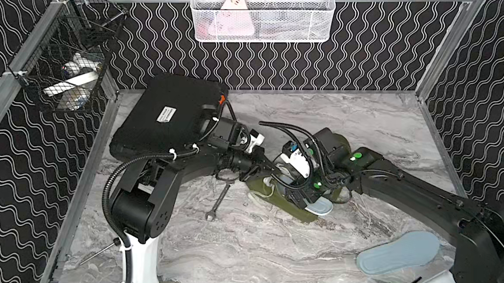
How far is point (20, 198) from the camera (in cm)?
77.0
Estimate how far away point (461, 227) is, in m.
0.455
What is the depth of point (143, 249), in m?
0.560
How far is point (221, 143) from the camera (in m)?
0.809
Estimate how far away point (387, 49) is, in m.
1.130
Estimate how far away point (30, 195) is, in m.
0.812
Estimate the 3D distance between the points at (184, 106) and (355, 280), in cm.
71.8
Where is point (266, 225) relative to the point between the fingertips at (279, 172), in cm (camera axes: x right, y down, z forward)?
-3.6, 14.7, -0.8
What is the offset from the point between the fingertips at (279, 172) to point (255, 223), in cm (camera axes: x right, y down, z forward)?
-6.8, 14.5, -0.5
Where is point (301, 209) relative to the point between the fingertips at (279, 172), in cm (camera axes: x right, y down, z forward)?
4.0, 6.8, -14.8
